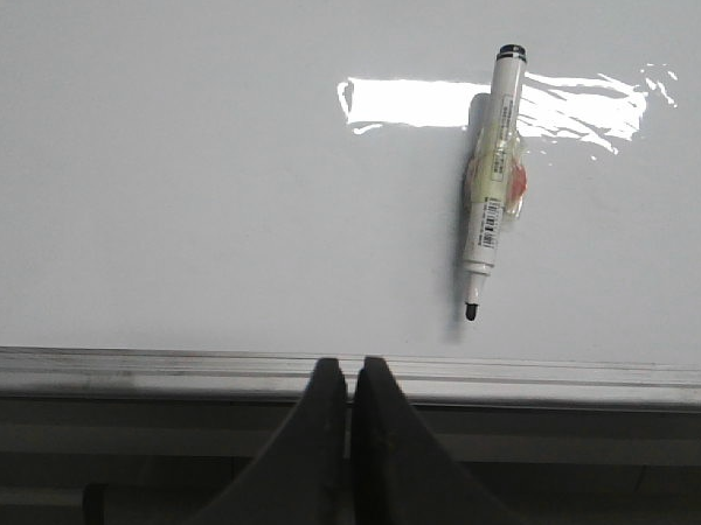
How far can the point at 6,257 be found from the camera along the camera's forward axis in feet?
0.881

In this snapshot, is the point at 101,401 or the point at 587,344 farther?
the point at 587,344

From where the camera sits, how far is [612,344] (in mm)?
283

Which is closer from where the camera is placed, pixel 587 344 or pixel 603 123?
pixel 587 344

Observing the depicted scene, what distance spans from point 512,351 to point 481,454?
6.2cm

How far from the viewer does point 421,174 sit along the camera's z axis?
11.50 inches

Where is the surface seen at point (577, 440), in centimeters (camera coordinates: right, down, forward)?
(11.3, 8.8, 29.4)

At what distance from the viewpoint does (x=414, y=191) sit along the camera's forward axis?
29.0cm

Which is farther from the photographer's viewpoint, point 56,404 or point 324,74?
point 324,74

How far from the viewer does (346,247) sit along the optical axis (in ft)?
0.924

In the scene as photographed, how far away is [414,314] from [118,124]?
17.4cm

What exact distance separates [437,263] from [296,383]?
0.089 m

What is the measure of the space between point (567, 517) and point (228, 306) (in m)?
0.249

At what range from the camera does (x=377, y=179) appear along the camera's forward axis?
0.951 feet

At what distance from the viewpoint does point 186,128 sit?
0.946 feet

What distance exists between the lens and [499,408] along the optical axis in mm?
274

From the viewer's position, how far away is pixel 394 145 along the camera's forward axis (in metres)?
0.294

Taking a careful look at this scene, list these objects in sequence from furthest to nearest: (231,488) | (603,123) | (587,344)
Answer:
(603,123) → (587,344) → (231,488)

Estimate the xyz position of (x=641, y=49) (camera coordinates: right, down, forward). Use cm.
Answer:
(16.1, -11.8, 31.6)

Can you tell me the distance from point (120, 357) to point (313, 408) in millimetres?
194

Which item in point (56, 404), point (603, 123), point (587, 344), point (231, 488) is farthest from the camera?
point (603, 123)

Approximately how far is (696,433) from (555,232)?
0.400 ft

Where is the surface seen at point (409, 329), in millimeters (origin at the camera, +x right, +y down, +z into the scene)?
(28, 32, 276)
